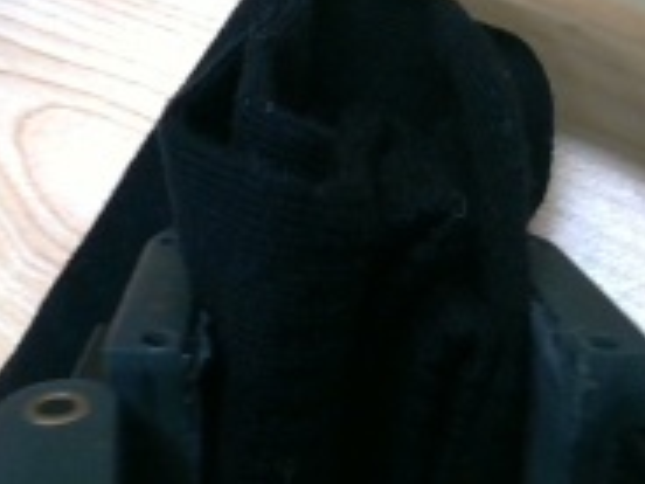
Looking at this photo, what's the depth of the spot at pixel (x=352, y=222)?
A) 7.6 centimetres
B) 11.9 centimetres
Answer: A
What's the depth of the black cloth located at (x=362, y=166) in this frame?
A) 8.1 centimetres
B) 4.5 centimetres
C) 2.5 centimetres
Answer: A
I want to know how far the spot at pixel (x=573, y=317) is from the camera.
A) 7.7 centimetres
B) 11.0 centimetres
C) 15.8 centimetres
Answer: A
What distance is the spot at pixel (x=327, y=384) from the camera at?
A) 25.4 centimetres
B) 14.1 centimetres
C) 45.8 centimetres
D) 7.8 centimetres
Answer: D
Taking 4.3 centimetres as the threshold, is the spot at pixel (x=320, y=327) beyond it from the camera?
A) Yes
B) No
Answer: A
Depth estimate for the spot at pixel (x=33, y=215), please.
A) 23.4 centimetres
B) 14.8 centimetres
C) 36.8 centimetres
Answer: B
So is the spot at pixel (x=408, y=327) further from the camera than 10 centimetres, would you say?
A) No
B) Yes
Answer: A
